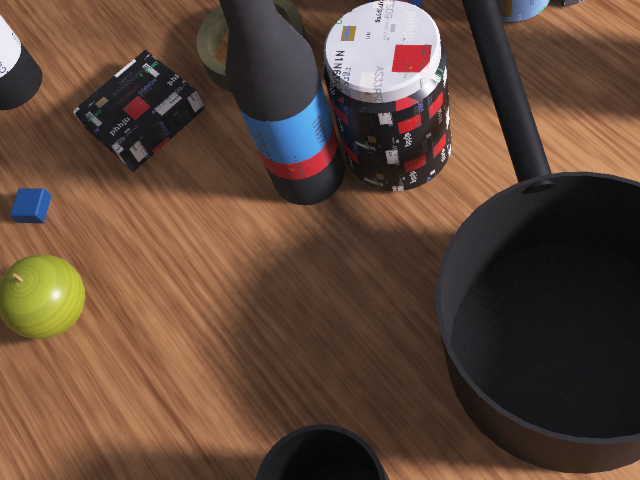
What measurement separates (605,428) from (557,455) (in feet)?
0.211

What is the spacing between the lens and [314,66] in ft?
1.735

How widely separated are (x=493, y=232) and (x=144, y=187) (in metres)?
0.299

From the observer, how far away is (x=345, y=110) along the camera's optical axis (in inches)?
21.55

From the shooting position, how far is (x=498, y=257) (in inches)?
22.72

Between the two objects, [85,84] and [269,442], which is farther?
[85,84]

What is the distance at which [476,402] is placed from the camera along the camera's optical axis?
0.473 metres

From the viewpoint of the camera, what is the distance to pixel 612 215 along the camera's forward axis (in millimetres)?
530

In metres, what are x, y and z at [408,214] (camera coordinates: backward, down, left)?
(-0.618, -0.020, -0.068)

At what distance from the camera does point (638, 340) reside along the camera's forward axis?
0.539 m

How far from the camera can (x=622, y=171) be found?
60.2 centimetres

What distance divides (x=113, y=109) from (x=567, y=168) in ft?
1.232

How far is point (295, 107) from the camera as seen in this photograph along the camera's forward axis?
20.88 inches

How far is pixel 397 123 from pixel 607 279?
184 millimetres

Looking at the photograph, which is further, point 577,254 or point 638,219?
point 577,254

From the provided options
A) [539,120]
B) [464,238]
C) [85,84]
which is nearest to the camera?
[464,238]

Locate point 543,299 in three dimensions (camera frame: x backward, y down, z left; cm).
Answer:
(-56.4, 4.2, -15.7)

